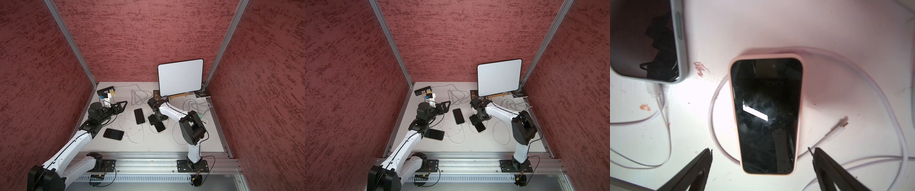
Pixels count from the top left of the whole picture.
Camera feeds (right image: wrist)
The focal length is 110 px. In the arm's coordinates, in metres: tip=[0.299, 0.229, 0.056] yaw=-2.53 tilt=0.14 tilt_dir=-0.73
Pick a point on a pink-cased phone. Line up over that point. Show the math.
Pink-cased phone: at (766, 115)
Spot straight below the gripper: (762, 129)
Gap right in the image ~ 0.005 m
Gap up in the image ~ 0.017 m
Image right, in the arm's axes = (cos(yaw), sin(yaw)) = (cos(-2.53), sin(-2.53)) = (-0.819, -0.574)
Image up, in the arm's axes = (-sin(yaw), cos(yaw)) = (0.574, -0.819)
Move = gap right * image right + gap up * image up = 0.005 * (-0.819, -0.574) + 0.017 * (0.574, -0.819) = (0.006, -0.017) m
Goal = tip + move = (0.299, 0.229) + (0.006, -0.017) = (0.305, 0.212) m
Length of the move = sqrt(0.006**2 + (-0.017)**2) = 0.018 m
Lined up to begin with (within 0.02 m)? 0.018 < 0.02, so yes
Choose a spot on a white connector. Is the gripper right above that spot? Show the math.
White connector: at (653, 90)
Spot straight below the gripper: (762, 129)
Gap right in the image ~ -0.120 m
Gap up in the image ~ 0.044 m
Image right, in the arm's axes = (cos(yaw), sin(yaw)) = (cos(-2.53), sin(-2.53)) = (-0.819, -0.574)
Image up, in the arm's axes = (-sin(yaw), cos(yaw)) = (0.574, -0.819)
Move = gap right * image right + gap up * image up = -0.120 * (-0.819, -0.574) + 0.044 * (0.574, -0.819) = (0.124, 0.033) m
Goal = tip + move = (0.299, 0.229) + (0.124, 0.033) = (0.423, 0.262) m
Length of the move = sqrt(0.124**2 + 0.033**2) = 0.128 m
Lined up (within 0.02 m)? 0.128 >= 0.02, so no
